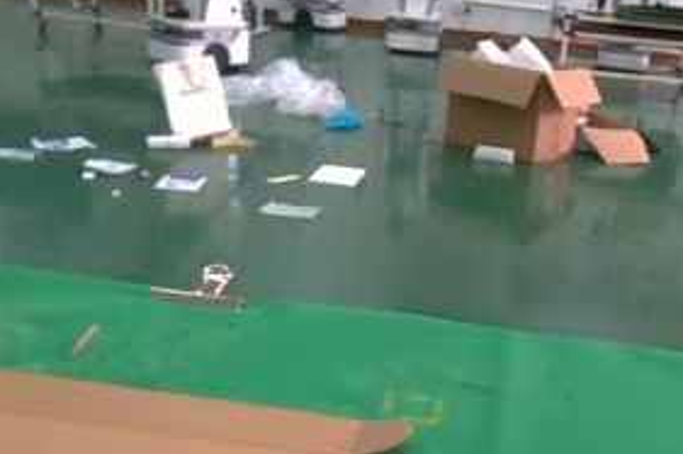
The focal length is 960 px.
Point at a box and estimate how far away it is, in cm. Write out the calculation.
Location: (518, 108)
Edges: (449, 103), (579, 118)
Span in the image = sqrt((579 - 449)^2 + (118 - 103)^2) = 131 px
Real span ≈ 57.1 cm
Depth = focal length * real span / span in the image = 960 * 57.1 / 131 = 418.4 cm
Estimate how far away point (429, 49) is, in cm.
584.5
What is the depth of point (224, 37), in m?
5.05
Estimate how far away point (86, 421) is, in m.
0.56
